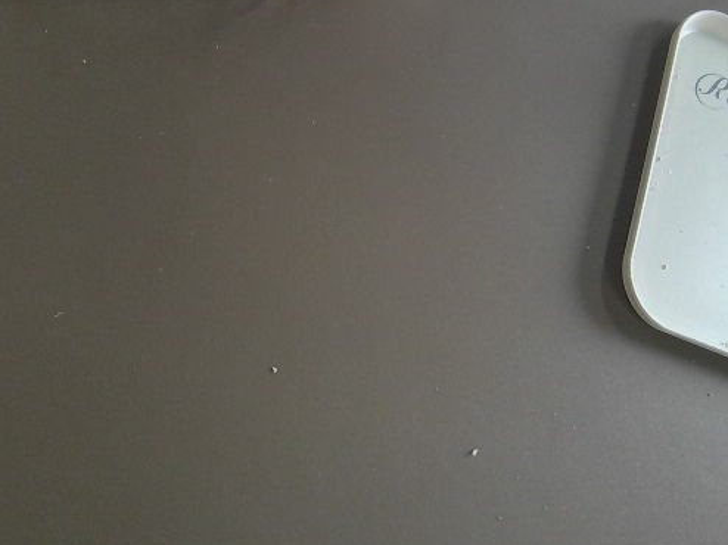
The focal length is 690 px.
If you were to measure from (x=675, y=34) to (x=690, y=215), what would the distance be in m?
0.12

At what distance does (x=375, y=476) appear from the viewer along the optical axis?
342 millimetres

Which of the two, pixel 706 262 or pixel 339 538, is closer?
pixel 339 538

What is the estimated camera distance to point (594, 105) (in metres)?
0.41

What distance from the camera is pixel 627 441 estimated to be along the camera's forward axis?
38.2cm

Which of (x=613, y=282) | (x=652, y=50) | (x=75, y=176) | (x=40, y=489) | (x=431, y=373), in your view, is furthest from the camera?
(x=652, y=50)

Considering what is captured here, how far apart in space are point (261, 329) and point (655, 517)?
242 millimetres

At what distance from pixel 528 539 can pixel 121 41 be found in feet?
1.07

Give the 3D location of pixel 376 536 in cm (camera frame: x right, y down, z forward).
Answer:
(0.6, 12.9, 33.8)

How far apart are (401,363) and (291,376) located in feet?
0.19

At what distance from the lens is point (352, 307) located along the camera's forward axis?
0.35 metres

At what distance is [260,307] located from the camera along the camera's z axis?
34.1 cm

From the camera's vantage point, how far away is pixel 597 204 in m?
0.40

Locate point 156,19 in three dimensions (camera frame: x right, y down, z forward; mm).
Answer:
(-105, -128, 350)

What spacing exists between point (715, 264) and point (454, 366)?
0.19m

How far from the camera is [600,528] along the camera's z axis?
14.54 inches

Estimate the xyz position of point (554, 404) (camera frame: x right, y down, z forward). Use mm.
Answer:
(105, 72, 373)

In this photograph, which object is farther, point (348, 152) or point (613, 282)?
point (613, 282)

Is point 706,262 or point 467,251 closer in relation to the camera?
point 467,251

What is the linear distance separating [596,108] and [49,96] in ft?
0.99

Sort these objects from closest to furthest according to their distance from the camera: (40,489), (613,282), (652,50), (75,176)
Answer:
(40,489), (75,176), (613,282), (652,50)

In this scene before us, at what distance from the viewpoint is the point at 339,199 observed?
360 millimetres

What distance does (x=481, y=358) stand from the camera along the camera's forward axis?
367mm
